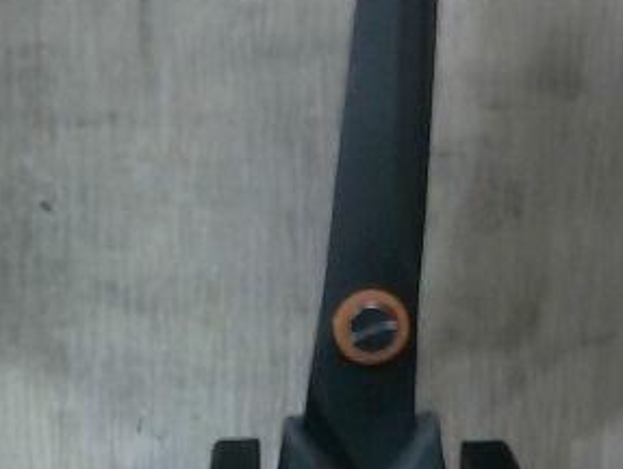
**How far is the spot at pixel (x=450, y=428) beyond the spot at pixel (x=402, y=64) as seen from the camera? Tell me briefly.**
It's 1.4in farther away.

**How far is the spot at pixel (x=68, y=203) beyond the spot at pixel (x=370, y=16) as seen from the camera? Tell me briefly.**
It's 1.0in farther away.

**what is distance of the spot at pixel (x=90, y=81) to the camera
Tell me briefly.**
It's 6.5in away.

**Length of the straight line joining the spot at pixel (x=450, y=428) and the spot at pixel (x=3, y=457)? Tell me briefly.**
Somewhere around 3.1in.

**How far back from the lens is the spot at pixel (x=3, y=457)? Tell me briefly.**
Approximately 6.9in.

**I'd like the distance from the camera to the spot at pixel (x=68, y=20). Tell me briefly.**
It's roughly 6.4in from the lens.

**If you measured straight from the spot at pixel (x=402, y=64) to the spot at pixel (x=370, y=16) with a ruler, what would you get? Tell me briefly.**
Just about 0.3in.

